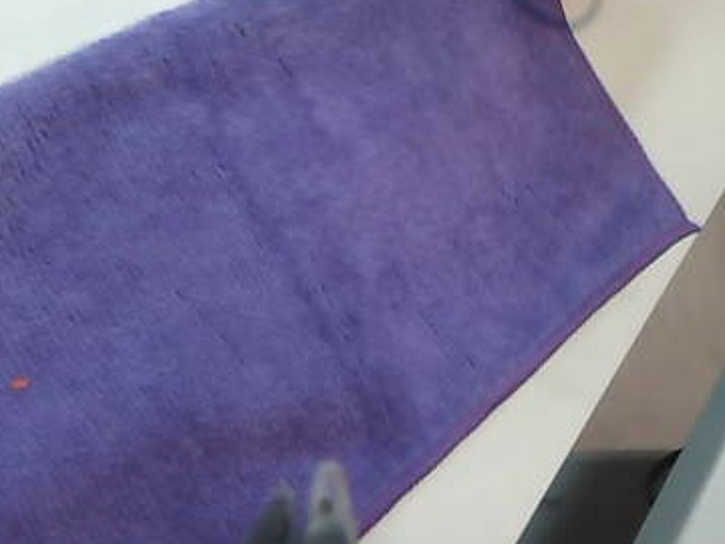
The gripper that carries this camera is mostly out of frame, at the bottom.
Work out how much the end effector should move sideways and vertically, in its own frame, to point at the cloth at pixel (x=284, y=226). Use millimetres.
left 22 millimetres and down 60 millimetres
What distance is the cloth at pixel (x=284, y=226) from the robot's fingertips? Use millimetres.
165 millimetres
